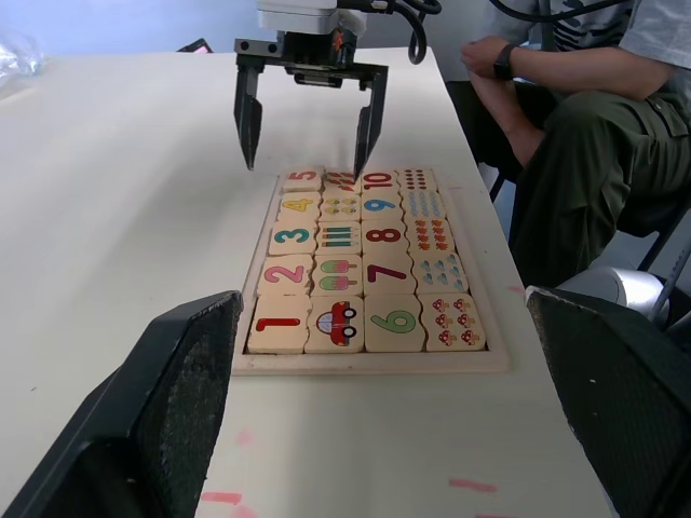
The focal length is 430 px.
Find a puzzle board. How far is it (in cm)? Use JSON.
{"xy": [363, 285], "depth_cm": 23.9}
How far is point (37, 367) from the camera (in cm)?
20.5
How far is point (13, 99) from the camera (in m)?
0.549
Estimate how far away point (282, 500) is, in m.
0.153
